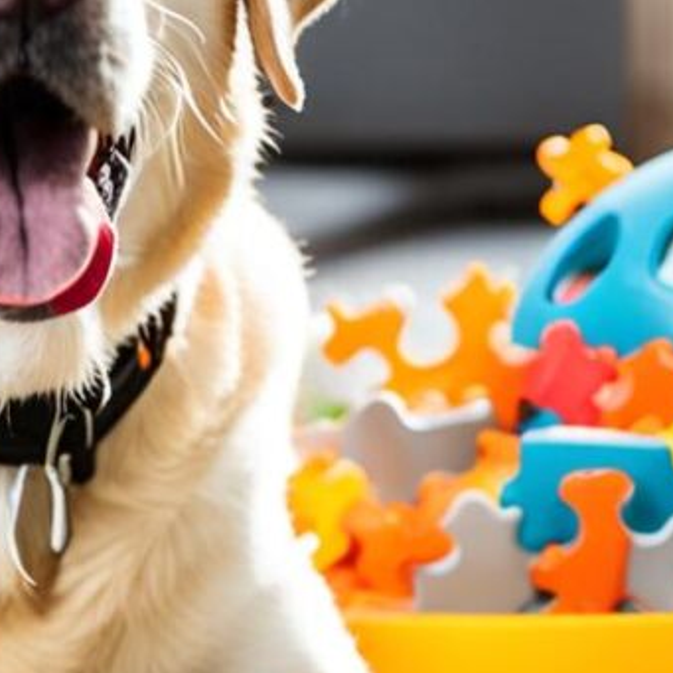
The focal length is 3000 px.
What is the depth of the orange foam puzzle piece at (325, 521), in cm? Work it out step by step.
Endpoints: (325, 452), (325, 575)
True span ≈ 9.6 cm
Apparent span = 575 − 452 = 123 px
Depth = focal length × true span ÷ apparent span = 3000 × 9.6 ÷ 123 = 234.1 cm
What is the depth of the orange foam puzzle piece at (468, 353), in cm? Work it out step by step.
Endpoints: (322, 357), (522, 357)
True span ≈ 16.6 cm
Apparent span = 522 − 322 = 200 px
Depth = focal length × true span ÷ apparent span = 3000 × 16.6 ÷ 200 = 249.0 cm
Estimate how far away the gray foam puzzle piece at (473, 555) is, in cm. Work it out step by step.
Endpoints: (474, 491), (474, 613)
True span ≈ 9.0 cm
Apparent span = 613 − 491 = 122 px
Depth = focal length × true span ÷ apparent span = 3000 × 9.0 ÷ 122 = 221.3 cm
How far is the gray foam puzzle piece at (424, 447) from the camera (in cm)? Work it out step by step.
Endpoints: (341, 427), (488, 426)
True span ≈ 11.8 cm
Apparent span = √((488 − 341)² + (427 − 426)²) = 147 px
Depth = focal length × true span ÷ apparent span = 3000 × 11.8 ÷ 147 = 240.8 cm
